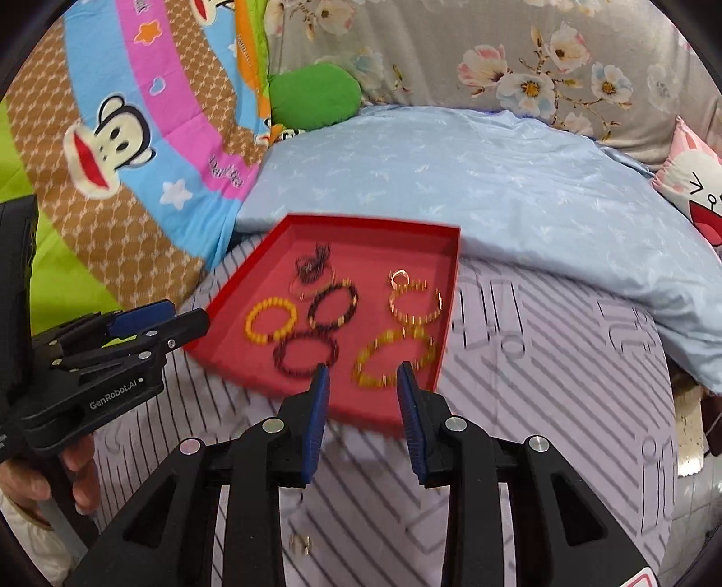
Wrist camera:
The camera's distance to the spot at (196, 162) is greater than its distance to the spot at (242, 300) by 10.4 cm.
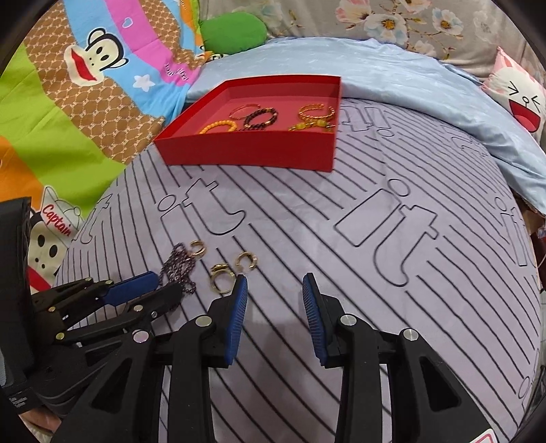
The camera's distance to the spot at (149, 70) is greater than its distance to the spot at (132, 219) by 14.0 cm.
